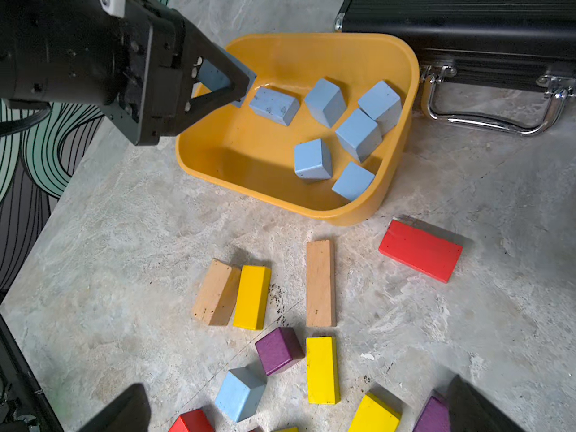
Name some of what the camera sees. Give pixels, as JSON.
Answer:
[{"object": "yellow tub", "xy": [262, 190]}]

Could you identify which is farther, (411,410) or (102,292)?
(102,292)

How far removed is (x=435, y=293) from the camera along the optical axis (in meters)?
0.250

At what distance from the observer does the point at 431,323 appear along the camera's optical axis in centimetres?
24.4

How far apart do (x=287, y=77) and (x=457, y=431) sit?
0.359 metres

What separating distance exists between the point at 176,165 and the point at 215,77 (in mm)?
216

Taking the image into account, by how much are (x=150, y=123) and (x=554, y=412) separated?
0.314 metres

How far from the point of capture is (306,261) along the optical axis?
11.96 inches

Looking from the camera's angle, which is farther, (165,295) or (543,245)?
(165,295)

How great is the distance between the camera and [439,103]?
298 millimetres

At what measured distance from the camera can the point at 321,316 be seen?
0.268 meters

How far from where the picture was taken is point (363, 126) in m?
0.286

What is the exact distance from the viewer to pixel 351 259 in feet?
0.940

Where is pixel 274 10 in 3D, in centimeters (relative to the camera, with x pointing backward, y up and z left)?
(-43.4, 26.7, 1.9)

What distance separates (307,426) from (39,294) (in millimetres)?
464

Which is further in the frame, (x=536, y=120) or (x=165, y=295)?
(x=165, y=295)

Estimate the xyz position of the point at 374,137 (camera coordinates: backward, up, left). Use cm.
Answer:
(-29.0, 6.9, -8.2)

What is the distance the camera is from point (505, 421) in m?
0.073
